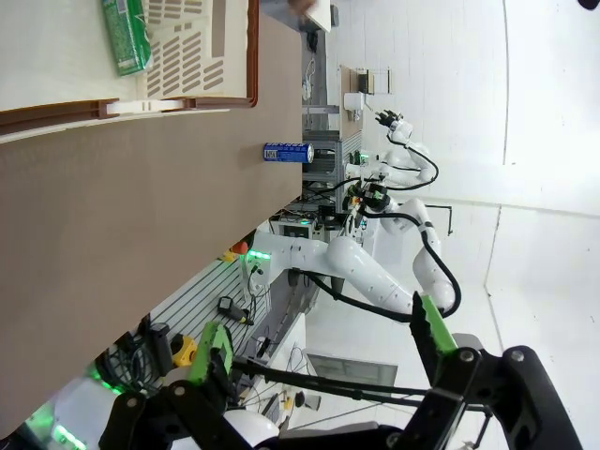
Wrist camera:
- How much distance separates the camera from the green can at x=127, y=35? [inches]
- ~13.9 in
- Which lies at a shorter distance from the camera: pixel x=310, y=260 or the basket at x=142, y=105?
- the basket at x=142, y=105
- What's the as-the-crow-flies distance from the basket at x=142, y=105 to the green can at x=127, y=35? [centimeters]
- ~23.0 cm
